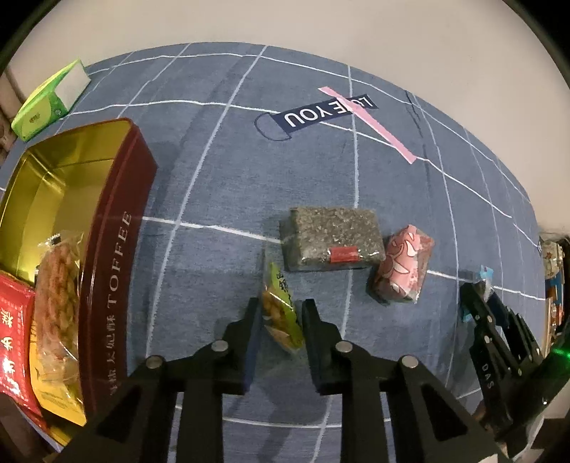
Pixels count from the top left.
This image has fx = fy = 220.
Say the depth of the spot at pixel (224, 266). Reply in plain English.
About 0.137 m from the camera.
Work out how far the spot at pixel (255, 103) is from the camera's viewpoint. Reply in plain English.
I'd say 0.183 m.
Need the camera-distance difference: the spot at pixel (330, 102) minus the spot at pixel (448, 366). Reply in plain English.
Around 0.062 m, I think.
The spot at pixel (156, 198) vs the spot at pixel (254, 330): is the first one farther from the camera?
yes
